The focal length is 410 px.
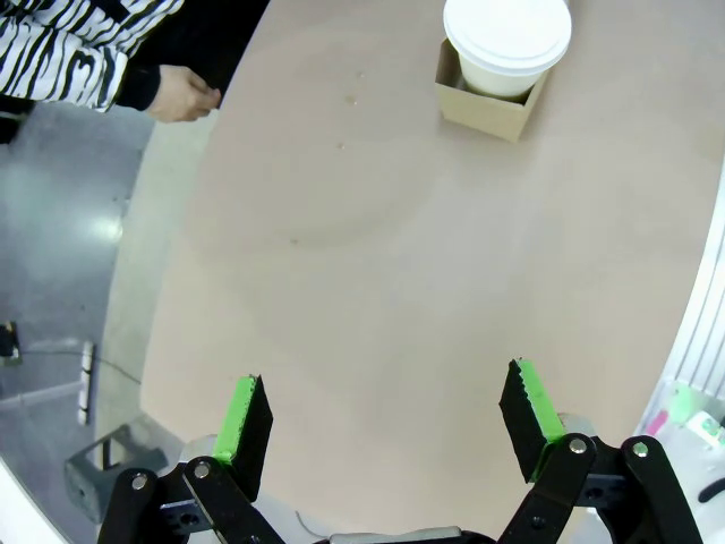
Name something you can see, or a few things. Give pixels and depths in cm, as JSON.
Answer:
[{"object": "carrier", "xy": [485, 108], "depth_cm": 33.8}]

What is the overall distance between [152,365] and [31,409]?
2564 mm

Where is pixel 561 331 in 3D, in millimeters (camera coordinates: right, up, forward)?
(202, -54, 381)

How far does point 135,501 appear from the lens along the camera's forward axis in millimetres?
77

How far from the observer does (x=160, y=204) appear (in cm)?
160.7

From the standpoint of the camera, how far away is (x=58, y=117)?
1.875 metres

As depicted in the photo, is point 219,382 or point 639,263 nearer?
point 639,263

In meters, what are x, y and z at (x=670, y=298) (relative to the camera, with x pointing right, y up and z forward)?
(0.322, -0.022, 0.345)

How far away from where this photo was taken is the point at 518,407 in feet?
0.378

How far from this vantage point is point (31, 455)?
81.90 inches

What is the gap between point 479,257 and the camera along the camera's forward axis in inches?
15.93

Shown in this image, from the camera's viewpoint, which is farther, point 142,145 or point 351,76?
point 142,145

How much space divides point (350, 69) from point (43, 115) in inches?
105.20

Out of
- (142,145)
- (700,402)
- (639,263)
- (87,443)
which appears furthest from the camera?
(87,443)

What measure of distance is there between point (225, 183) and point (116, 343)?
164.3 centimetres

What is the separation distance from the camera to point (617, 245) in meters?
0.363

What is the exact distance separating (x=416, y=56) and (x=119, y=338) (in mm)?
1846

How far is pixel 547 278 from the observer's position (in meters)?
0.385
